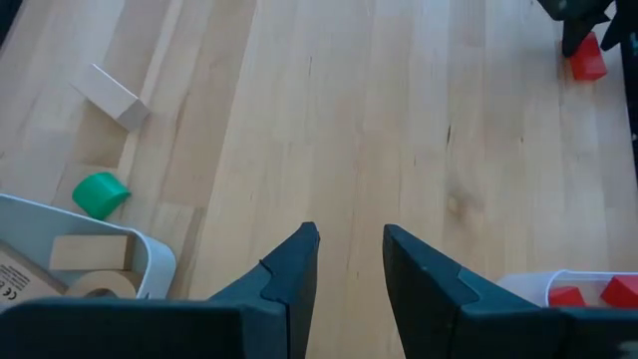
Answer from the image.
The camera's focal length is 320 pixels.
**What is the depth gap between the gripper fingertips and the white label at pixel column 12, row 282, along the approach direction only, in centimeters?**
That'd be 12 cm.

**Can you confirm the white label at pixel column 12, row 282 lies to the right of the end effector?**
no

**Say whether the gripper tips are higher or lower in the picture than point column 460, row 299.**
The gripper tips are higher in the picture.

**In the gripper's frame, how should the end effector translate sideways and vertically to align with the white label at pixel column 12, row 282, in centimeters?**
Move the gripper 26 cm to the left and 11 cm down.

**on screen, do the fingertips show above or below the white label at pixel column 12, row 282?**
The fingertips appear above the white label at pixel column 12, row 282 in the picture.

